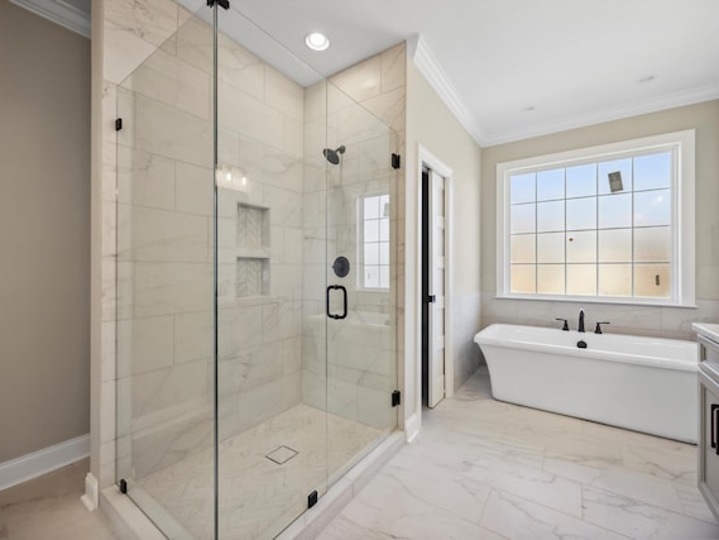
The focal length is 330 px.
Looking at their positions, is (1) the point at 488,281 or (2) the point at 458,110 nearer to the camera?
(2) the point at 458,110

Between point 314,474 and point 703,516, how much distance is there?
1893 millimetres

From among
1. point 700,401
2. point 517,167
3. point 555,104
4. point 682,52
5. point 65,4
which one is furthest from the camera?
point 517,167

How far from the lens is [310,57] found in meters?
2.48

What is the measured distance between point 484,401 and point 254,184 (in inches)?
103

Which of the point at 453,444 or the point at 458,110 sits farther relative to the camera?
the point at 458,110

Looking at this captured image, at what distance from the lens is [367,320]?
89.3 inches

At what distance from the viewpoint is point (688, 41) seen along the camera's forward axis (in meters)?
2.20

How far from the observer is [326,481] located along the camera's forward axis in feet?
5.61

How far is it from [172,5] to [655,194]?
4156 millimetres

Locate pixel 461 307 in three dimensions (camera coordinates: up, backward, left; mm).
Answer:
(-382, -3296, -1037)

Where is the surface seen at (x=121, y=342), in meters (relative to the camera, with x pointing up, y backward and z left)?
(-0.36, -1.68, 1.19)

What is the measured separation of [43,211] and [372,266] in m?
1.96

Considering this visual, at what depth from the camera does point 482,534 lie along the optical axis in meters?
1.47

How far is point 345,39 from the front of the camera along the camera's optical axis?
2.28 m

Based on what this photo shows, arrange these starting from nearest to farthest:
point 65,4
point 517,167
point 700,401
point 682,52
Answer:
point 700,401 < point 65,4 < point 682,52 < point 517,167

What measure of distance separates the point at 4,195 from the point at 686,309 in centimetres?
503

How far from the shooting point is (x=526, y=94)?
2.91m

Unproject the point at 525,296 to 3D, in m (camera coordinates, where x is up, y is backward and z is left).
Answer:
(-0.30, -3.65, -1.86)

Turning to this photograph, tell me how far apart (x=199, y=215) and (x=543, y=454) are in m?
2.51

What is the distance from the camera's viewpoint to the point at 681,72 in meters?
2.55

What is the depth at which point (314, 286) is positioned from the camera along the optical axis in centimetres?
221

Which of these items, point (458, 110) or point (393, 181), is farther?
point (458, 110)
